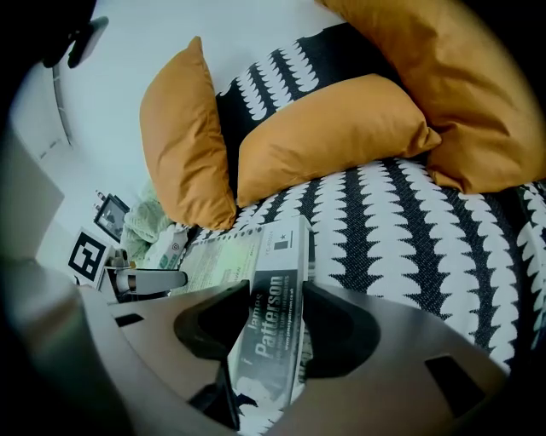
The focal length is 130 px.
is the spot at (301, 257) more distant from the lens than the spot at (330, 231)
A) No B) Yes
-> A
What is the Euclidean distance between the spot at (379, 193) and the spot at (301, 257)?
A) 198 mm B) 132 mm
-> B
Given the spot at (327, 140) and the spot at (306, 324), return the one farther from the camera.
A) the spot at (327, 140) B) the spot at (306, 324)
-> A
